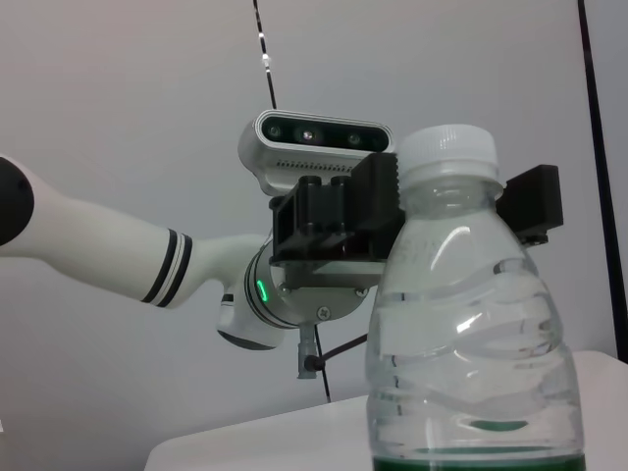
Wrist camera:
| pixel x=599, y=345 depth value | 827 millimeters |
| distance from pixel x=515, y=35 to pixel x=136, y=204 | 511 millimeters |
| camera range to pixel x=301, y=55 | 721 millimeters |
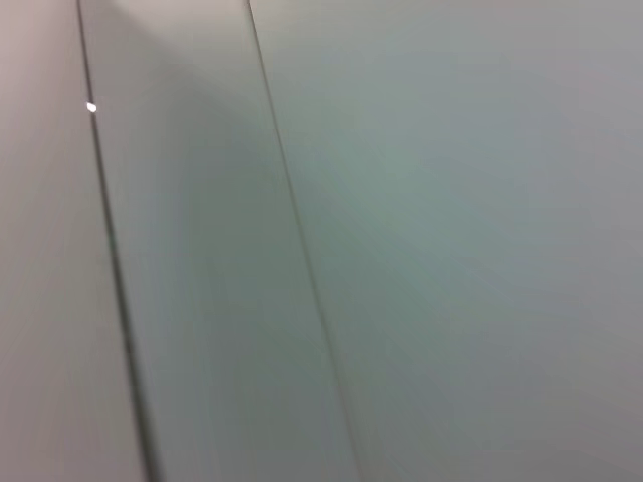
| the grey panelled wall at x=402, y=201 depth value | 522 millimeters |
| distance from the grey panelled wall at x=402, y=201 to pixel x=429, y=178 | 35 millimeters |
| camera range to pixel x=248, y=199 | 685 millimeters |
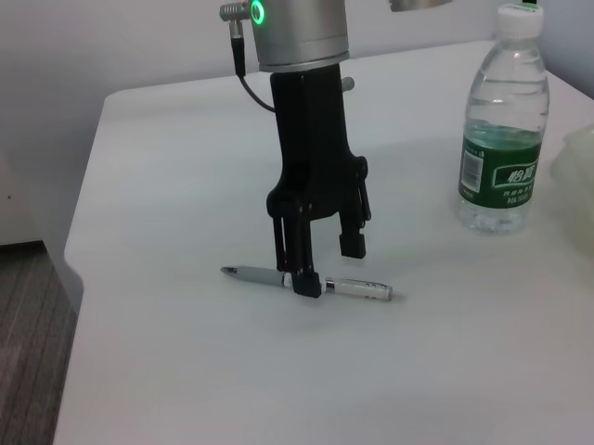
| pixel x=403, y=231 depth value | 491 millimeters |
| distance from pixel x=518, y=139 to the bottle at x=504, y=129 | 13 millimeters |
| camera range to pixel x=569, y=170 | 471 millimeters |
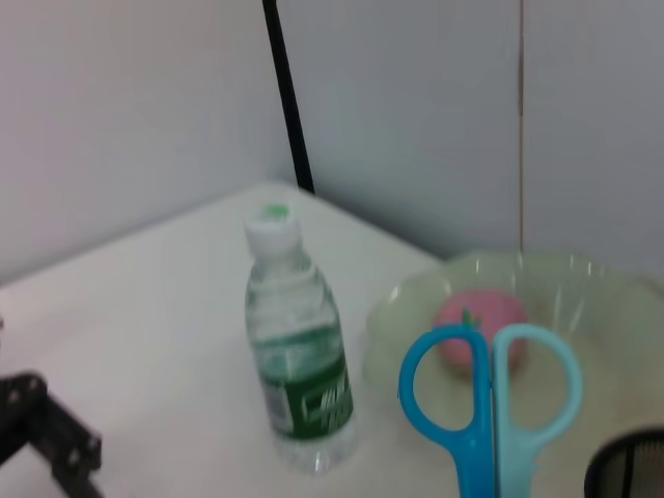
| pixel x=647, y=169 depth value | 432 millimeters |
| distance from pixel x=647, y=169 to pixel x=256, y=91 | 532 millimeters |
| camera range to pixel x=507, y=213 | 565 millimeters |
